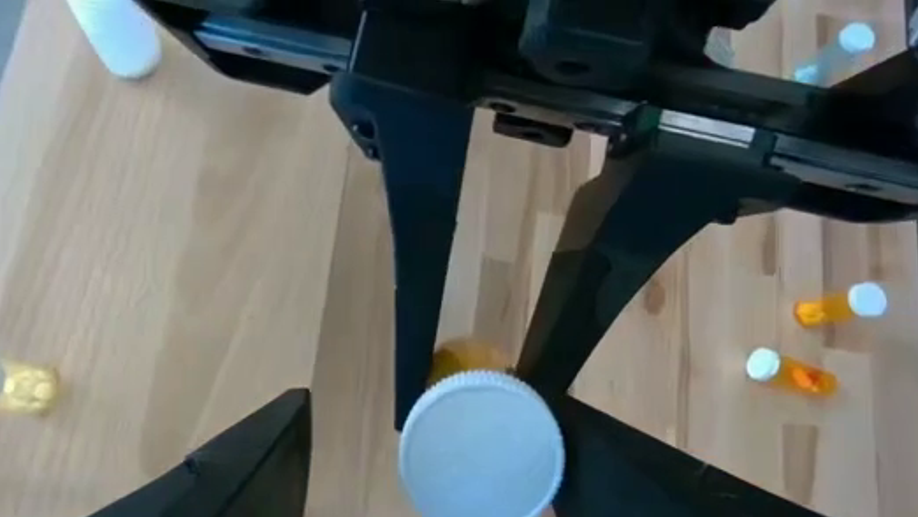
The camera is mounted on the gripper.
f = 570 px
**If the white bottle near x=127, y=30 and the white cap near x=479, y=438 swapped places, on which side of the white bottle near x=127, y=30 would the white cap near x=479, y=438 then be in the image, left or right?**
left

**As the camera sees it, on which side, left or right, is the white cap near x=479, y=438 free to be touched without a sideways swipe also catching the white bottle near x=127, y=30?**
right

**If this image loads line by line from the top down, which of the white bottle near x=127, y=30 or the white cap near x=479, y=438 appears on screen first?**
the white bottle

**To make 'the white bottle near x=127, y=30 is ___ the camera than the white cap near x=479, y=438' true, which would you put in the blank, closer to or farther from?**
farther from

